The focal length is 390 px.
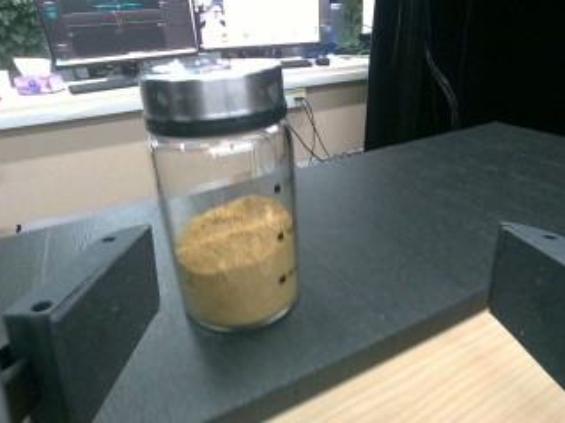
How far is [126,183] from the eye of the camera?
5.405 feet

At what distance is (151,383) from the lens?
14.8cm

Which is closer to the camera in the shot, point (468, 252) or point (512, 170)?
point (468, 252)

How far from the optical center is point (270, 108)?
147mm

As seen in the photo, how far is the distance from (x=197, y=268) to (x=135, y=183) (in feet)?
5.32

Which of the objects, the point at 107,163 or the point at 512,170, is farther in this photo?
the point at 107,163

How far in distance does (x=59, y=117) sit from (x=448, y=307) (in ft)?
5.37

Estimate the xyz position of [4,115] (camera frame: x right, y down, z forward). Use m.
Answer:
(-1.012, -0.348, 1.416)

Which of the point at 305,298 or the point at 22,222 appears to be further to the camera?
the point at 22,222

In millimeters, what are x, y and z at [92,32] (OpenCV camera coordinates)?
(-914, -864, 1868)

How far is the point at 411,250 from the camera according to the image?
21.5 centimetres

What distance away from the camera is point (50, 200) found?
1.57m

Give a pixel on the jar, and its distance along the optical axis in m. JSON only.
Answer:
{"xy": [232, 202], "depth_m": 0.149}

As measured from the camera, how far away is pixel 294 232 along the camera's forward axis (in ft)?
0.56

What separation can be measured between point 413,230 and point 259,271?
0.12 m

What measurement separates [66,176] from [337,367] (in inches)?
65.98

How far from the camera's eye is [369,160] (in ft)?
1.17

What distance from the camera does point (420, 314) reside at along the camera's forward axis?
169 mm
